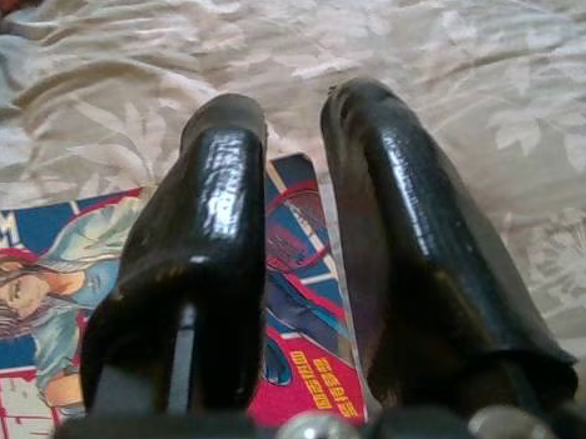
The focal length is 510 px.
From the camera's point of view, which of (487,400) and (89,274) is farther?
(89,274)

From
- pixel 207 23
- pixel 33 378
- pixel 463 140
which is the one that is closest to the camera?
pixel 33 378

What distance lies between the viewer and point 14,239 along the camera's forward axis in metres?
0.28

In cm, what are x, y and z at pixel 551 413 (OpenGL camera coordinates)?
(3.3, -2.4, -6.5)

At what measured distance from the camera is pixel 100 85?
0.37m

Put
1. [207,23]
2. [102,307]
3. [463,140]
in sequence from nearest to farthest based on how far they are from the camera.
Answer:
[102,307] → [463,140] → [207,23]

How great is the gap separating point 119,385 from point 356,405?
167 millimetres

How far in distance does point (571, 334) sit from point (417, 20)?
258 millimetres

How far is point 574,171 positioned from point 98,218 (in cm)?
27.9

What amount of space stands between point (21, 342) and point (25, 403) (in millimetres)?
30

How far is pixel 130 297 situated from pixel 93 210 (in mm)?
233

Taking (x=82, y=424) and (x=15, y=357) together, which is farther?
(x=15, y=357)

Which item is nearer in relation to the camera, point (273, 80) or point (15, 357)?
point (15, 357)

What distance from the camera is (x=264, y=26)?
39.8 cm

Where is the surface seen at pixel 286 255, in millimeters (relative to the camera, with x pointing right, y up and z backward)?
(-4, -18, -258)

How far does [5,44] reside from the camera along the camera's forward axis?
405mm

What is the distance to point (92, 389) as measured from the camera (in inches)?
2.98

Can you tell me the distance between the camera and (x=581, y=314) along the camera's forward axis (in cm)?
25.1

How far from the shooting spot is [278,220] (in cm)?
26.8

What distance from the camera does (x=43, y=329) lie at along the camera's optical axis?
249 millimetres

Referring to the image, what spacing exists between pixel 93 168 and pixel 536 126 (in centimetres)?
28.6

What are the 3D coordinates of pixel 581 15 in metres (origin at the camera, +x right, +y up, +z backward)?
(0.222, 0.157, -0.376)

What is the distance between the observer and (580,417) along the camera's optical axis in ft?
0.20
